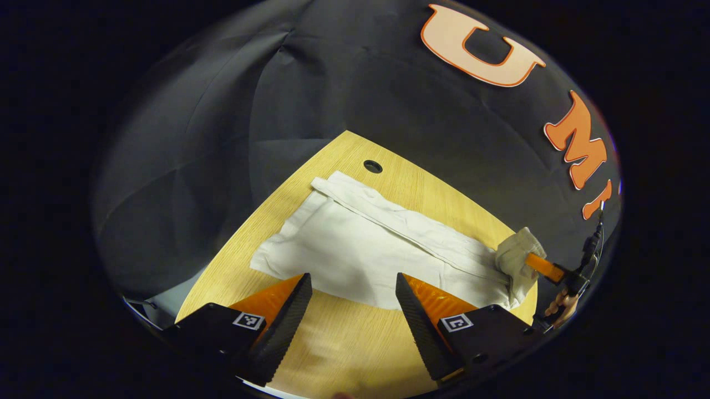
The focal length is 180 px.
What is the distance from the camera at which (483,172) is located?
408 millimetres

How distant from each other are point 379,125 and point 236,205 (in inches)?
22.88

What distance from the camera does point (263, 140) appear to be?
1.507 ft

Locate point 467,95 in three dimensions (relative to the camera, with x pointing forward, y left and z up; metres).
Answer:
(0.264, -0.254, 0.271)

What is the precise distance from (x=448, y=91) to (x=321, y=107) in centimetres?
32.8

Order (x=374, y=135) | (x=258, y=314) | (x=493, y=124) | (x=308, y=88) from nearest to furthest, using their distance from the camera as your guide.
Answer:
(x=258, y=314) < (x=493, y=124) < (x=308, y=88) < (x=374, y=135)

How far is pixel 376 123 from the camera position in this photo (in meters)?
0.431

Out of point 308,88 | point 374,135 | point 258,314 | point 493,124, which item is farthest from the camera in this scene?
point 374,135

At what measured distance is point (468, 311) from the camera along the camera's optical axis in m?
0.069

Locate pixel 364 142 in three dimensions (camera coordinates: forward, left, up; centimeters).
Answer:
(49.0, -2.9, 20.0)

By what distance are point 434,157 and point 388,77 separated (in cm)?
27.8

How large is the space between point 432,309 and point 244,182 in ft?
2.088

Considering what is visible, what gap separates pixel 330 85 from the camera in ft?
1.145

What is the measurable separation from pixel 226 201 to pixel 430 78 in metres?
0.754

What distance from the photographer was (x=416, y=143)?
444 millimetres

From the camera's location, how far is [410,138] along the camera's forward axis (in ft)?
1.431

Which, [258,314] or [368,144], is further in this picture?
[368,144]

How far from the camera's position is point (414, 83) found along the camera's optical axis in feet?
0.974

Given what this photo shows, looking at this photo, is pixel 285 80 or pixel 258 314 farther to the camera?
pixel 285 80

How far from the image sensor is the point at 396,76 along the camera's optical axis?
295 millimetres

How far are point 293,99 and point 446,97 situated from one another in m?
0.386

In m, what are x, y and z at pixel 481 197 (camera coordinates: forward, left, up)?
(0.483, -0.424, 0.021)

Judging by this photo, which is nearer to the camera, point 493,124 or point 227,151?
point 493,124
